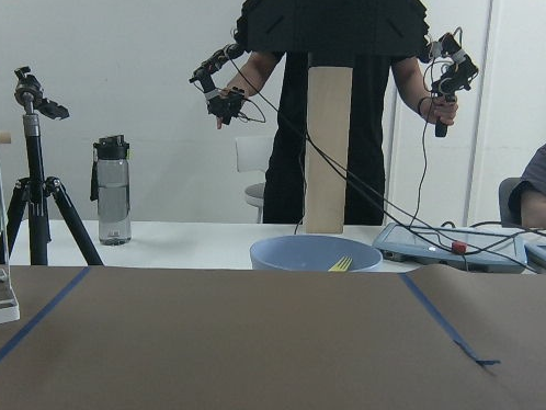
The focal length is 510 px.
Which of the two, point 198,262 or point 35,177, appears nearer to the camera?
point 35,177

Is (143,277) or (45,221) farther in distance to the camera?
(45,221)

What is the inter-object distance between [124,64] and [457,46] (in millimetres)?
1608

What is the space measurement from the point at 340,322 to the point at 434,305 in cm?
11.9

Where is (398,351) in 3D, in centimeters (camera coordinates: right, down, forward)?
(11.1, 12.9, 44.7)

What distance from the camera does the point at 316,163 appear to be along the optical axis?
3.973 ft

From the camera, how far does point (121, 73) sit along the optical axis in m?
2.351

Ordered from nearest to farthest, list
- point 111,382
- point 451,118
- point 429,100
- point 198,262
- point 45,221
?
point 111,382 < point 45,221 < point 198,262 < point 451,118 < point 429,100

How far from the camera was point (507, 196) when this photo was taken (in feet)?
5.276

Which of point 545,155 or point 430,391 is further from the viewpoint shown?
point 545,155

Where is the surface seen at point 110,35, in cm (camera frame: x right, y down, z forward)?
(-73.4, -76.3, 231.2)

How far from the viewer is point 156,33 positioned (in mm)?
2325

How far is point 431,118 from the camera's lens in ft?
4.667

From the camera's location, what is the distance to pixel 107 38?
2.313 m

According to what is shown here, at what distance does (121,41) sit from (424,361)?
2235 millimetres

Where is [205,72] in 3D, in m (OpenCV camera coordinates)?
(-0.178, -0.349, 1.358)

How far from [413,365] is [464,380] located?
41 mm

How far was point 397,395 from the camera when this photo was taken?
0.380 m

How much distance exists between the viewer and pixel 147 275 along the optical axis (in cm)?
61.5

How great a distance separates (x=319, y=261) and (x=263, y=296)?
280 mm

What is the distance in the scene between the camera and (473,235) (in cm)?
113.9

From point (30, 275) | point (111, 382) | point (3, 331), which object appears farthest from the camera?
point (30, 275)

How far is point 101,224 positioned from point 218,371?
762mm
